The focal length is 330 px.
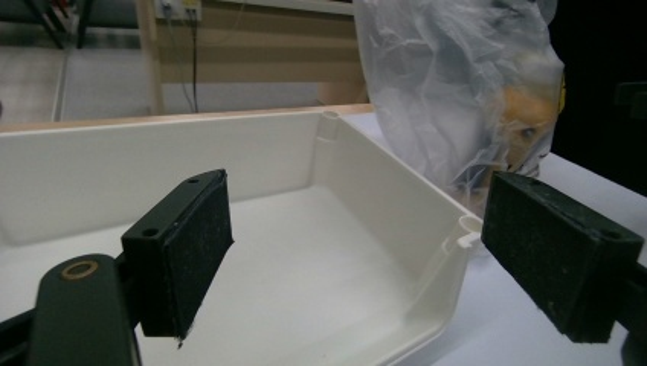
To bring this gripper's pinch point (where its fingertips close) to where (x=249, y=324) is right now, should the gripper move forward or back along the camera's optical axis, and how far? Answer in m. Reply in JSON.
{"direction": "forward", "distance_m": 0.106}

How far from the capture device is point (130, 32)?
10.247 ft

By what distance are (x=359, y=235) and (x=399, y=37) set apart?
172 millimetres

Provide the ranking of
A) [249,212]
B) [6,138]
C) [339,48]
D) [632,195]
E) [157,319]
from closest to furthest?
[157,319]
[6,138]
[249,212]
[632,195]
[339,48]

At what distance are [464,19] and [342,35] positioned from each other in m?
1.65

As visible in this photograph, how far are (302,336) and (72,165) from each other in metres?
0.20

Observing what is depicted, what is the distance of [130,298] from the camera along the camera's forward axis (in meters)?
0.07

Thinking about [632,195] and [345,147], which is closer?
[345,147]

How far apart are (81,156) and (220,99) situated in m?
2.07

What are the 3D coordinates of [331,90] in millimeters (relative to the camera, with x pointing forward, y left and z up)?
(2315, -58, 646)

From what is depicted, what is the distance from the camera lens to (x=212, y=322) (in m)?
0.22

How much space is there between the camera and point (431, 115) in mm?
282

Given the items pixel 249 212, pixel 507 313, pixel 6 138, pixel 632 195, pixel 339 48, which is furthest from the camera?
pixel 339 48

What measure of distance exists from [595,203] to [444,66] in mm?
323

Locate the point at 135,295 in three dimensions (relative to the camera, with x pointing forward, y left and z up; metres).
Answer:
(0.067, 0.038, -0.023)

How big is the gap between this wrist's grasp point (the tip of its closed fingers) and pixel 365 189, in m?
0.19

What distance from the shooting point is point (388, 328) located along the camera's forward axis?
231mm

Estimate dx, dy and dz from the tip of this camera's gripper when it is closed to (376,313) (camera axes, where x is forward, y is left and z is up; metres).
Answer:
(0.126, -0.028, -0.087)

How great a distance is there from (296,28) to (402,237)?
61.68 inches

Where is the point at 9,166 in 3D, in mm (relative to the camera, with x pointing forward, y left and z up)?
(217, 207, 11)

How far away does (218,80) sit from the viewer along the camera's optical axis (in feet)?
5.06

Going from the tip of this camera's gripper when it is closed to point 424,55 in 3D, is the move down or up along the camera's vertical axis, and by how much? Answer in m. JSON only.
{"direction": "up", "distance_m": 0.109}

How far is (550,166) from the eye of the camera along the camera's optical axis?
1.609ft

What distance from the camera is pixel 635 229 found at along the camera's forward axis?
14.92 inches

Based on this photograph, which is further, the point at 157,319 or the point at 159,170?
the point at 159,170

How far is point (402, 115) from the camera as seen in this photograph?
11.50 inches
